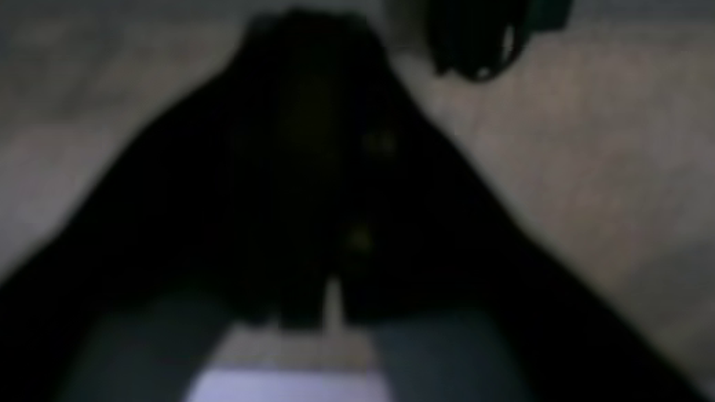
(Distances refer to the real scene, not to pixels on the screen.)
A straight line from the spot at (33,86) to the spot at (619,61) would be 55 centimetres long.
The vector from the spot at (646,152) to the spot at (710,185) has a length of 9 centimetres.
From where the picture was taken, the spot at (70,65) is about 68 centimetres away.
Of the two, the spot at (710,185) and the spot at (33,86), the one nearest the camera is the spot at (33,86).
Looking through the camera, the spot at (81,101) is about 71 centimetres away.
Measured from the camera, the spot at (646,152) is 77 centimetres away.
